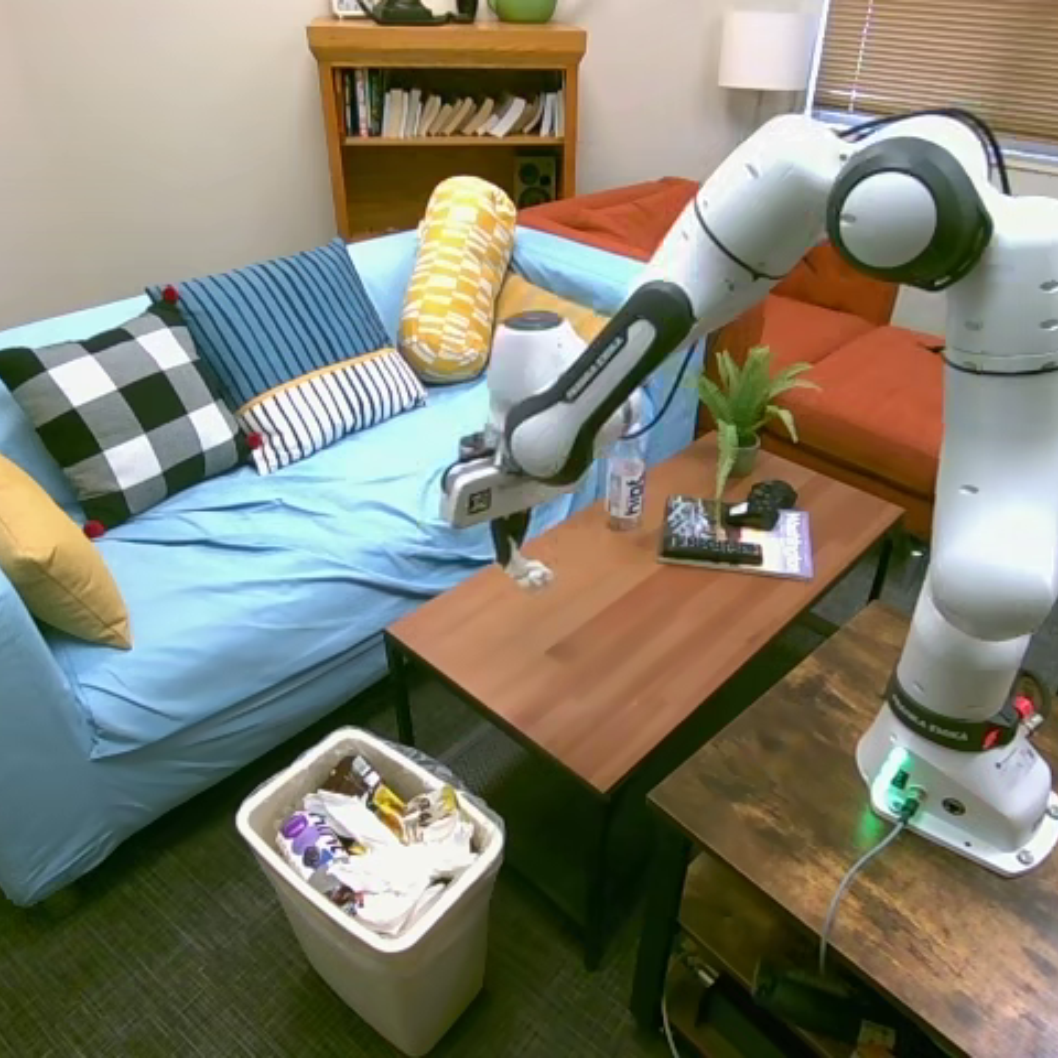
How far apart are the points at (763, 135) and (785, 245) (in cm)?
9.3
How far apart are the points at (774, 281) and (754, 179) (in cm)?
9.7
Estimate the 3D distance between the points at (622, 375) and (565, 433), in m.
0.09
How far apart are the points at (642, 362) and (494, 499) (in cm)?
32.1
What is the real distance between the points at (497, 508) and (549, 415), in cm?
23.2
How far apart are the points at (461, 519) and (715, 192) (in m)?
0.48
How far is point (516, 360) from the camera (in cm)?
97.2
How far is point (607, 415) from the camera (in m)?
0.87
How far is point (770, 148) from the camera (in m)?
0.74
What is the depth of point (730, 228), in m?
0.77
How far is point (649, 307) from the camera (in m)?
0.80
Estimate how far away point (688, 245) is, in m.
0.80
